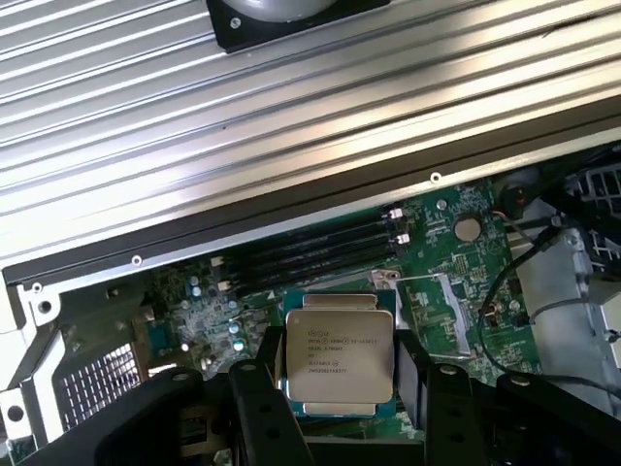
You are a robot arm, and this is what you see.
farthest of the point at (193, 202) and the point at (96, 370) ... the point at (193, 202)
the point at (563, 82) ↔ the point at (509, 327) distance ... 8.6 in
the point at (509, 327) depth (from camera) ... 12.3 in
deeper object, the point at (184, 265) vs the point at (252, 403) ... the point at (184, 265)
distance from camera to the point at (563, 82) ... 13.0 in
